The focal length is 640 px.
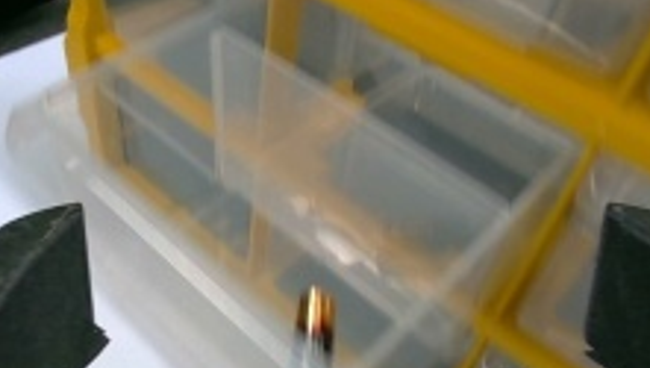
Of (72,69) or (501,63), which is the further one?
(72,69)

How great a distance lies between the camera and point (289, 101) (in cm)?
20.5

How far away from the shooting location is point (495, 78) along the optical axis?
0.187 m

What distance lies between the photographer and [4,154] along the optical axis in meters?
0.426

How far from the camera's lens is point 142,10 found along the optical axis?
301mm

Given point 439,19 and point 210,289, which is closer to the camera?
point 210,289

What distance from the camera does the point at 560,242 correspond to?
0.669ft

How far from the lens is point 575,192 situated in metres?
0.189

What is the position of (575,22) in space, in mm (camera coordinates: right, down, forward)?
(65, -42, 171)

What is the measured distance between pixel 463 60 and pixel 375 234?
0.196 ft

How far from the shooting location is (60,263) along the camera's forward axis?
8.3 centimetres

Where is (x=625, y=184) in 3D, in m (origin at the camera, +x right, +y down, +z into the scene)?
(0.081, 0.000, 0.179)

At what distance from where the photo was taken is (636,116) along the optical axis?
6.59 inches

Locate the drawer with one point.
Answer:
(310, 228)

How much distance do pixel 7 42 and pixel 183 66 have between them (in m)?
1.458

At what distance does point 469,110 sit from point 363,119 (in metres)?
0.037

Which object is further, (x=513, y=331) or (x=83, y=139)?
(x=513, y=331)

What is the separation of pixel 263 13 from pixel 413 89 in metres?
0.062
